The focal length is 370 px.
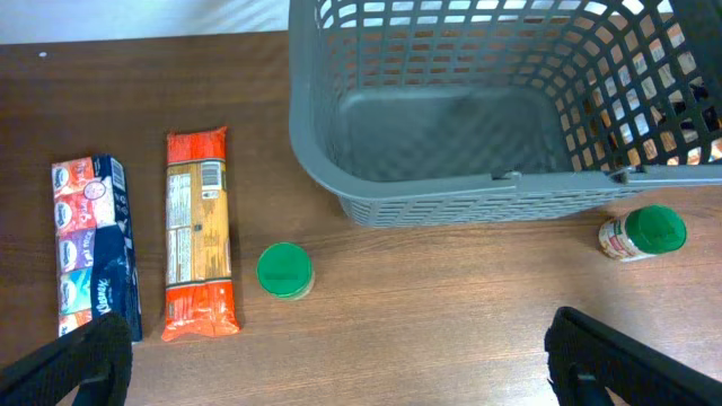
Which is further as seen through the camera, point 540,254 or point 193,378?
point 540,254

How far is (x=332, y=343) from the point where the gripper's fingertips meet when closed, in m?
0.436

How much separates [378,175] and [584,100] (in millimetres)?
320

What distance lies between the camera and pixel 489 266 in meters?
0.543

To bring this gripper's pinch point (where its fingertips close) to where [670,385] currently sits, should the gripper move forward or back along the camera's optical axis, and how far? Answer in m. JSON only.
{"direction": "back", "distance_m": 0.031}

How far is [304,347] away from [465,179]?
343mm

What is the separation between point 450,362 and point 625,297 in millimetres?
284

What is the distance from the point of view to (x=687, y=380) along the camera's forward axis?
0.065m

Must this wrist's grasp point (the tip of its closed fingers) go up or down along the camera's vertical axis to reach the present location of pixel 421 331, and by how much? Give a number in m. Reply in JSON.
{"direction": "down", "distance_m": 0.143}

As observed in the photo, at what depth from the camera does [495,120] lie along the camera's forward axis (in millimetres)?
591

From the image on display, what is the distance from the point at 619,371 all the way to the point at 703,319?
655 mm

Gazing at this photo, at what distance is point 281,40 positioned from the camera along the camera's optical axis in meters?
0.659

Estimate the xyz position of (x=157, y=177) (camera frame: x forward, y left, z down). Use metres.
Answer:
(0.564, 0.316, -0.041)

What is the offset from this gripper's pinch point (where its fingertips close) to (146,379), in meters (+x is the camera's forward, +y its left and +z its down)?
(-0.018, 0.045, 0.004)

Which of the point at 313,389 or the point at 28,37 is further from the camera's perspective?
the point at 28,37

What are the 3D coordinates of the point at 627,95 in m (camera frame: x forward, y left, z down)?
(0.459, -0.337, -0.138)

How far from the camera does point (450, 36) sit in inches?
19.61

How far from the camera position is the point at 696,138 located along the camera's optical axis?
1.213ft

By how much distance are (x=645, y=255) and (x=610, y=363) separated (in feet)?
1.776

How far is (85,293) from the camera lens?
17.71 inches

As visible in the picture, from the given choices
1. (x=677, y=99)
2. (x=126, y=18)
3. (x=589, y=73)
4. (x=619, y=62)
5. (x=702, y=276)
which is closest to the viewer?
(x=677, y=99)

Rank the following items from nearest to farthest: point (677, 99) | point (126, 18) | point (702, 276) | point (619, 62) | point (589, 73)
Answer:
point (677, 99) → point (619, 62) → point (589, 73) → point (702, 276) → point (126, 18)

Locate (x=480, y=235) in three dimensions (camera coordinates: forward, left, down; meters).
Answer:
(0.559, -0.181, 0.047)

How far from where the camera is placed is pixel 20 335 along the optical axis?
48.4cm

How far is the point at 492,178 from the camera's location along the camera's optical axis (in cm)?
28.1

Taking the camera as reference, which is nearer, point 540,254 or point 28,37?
point 540,254

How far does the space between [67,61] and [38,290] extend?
38.9cm
